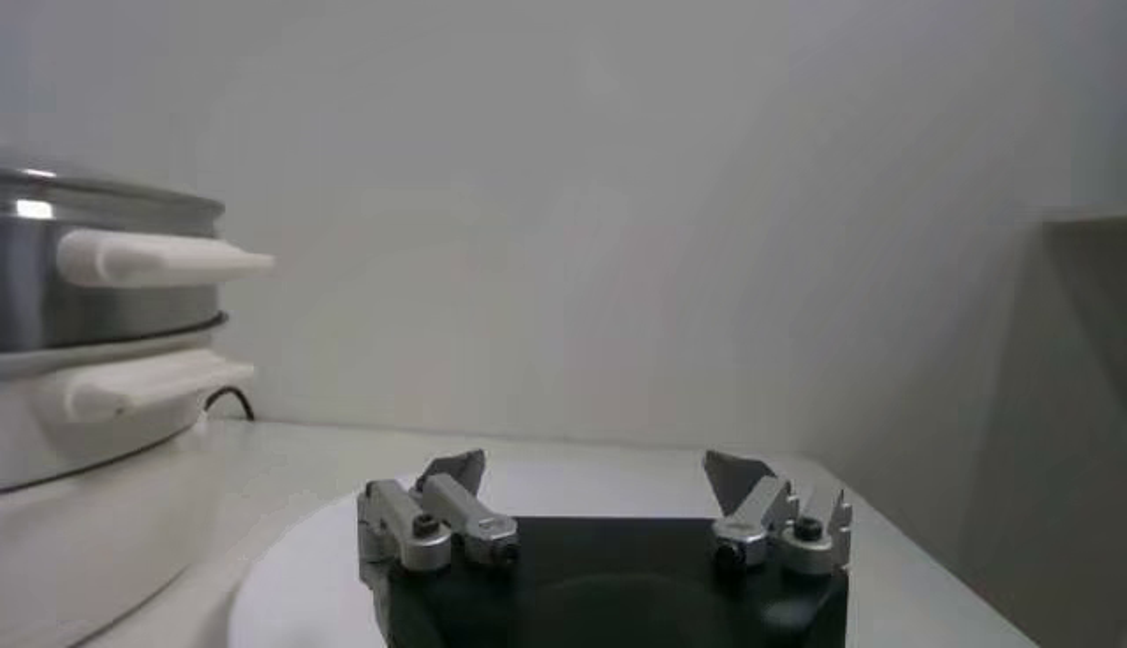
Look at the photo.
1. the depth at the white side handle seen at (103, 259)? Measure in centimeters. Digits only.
23.8
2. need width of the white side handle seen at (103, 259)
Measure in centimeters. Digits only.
2.3
